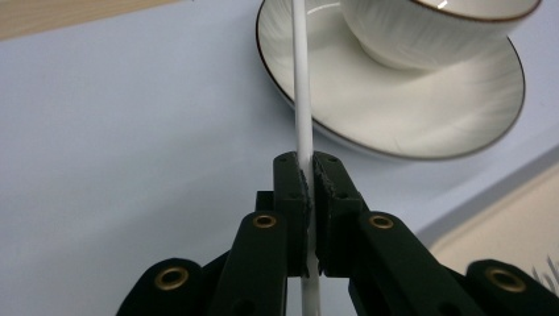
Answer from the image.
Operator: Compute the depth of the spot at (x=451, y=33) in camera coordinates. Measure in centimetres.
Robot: 14.6 centimetres
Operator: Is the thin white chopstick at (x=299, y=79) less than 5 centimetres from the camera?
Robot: no
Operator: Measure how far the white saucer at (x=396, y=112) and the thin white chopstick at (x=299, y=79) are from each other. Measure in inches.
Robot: 4.2 inches
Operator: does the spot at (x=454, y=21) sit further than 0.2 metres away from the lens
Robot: no
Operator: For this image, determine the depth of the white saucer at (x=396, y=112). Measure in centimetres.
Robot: 19.5 centimetres
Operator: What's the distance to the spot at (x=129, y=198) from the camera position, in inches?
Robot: 6.3 inches
